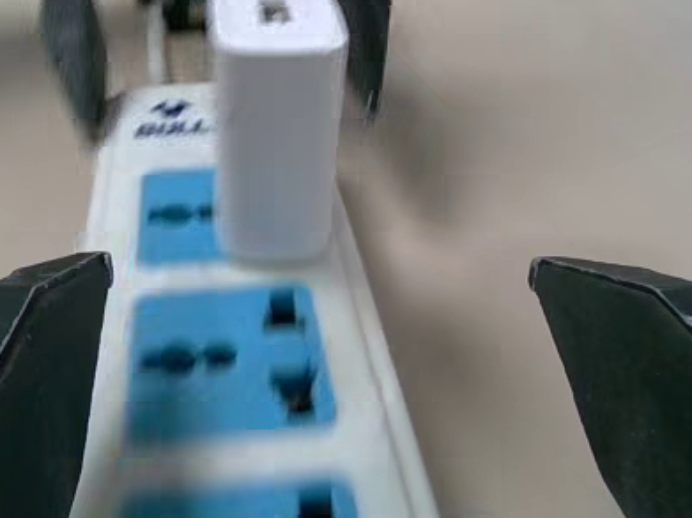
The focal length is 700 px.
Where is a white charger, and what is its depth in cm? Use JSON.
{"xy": [276, 25], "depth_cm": 12.7}
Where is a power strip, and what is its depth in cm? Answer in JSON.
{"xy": [248, 419], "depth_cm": 11.0}
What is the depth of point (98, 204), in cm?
15.1
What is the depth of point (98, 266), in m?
0.098
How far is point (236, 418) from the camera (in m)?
0.110
